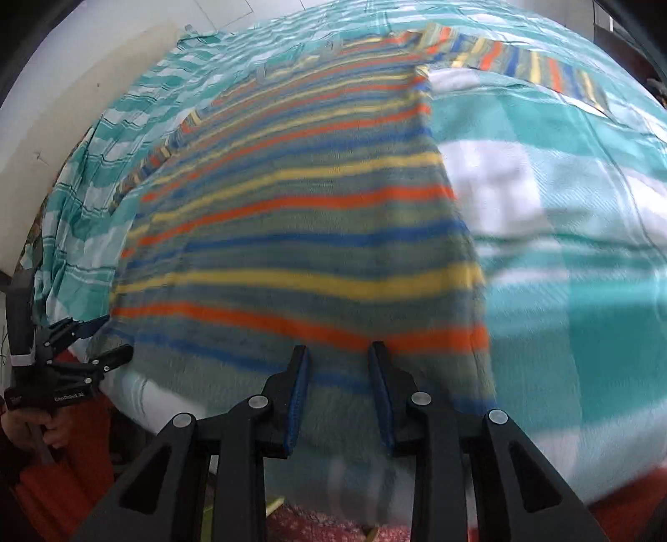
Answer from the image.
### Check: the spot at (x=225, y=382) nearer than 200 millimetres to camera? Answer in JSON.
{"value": true}

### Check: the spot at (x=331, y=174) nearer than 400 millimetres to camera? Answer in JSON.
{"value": true}

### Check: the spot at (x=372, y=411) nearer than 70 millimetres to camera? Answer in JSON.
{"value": false}

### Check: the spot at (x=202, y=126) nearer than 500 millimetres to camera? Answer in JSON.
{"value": true}

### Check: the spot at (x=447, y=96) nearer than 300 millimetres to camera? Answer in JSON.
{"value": true}

